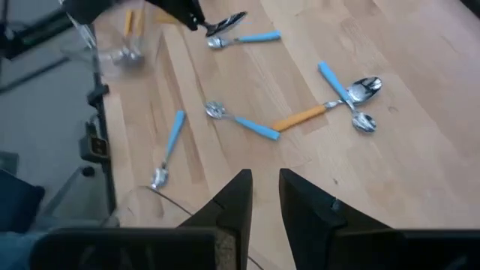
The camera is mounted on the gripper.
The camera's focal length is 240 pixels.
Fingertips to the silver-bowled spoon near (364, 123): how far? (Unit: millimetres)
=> 334
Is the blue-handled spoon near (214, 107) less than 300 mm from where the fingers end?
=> No
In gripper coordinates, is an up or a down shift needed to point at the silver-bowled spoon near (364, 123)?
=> down
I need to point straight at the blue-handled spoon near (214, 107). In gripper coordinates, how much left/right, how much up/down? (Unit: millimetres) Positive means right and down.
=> [-63, +56]
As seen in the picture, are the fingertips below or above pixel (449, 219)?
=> Above
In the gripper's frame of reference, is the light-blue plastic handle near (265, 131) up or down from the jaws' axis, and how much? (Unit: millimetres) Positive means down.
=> +86
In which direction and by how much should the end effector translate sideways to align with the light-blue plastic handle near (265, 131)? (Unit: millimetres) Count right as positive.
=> +33
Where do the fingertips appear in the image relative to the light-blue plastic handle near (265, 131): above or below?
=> Below
